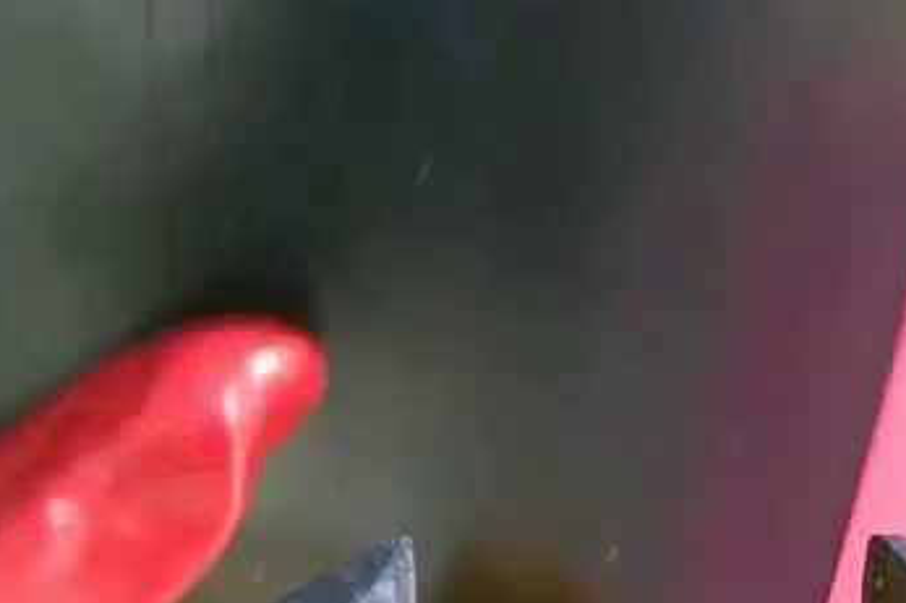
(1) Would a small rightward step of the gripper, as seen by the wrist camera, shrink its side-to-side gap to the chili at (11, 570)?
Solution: no
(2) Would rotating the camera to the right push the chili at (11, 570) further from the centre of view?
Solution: yes
